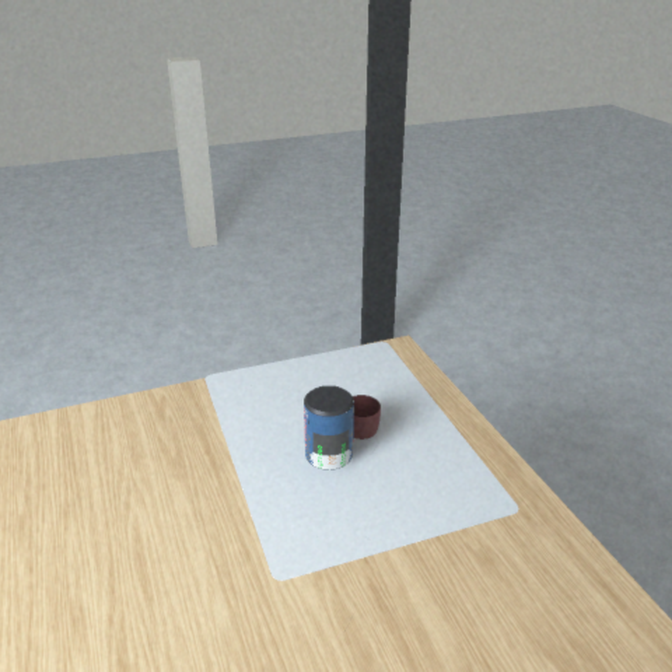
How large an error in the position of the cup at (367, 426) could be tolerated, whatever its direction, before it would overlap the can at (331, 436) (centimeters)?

Around 1.6 cm.

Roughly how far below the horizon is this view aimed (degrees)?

Around 31 deg.

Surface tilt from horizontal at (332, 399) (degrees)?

Around 0 deg.

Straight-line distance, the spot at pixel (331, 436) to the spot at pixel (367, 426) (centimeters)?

Around 10.1 cm.

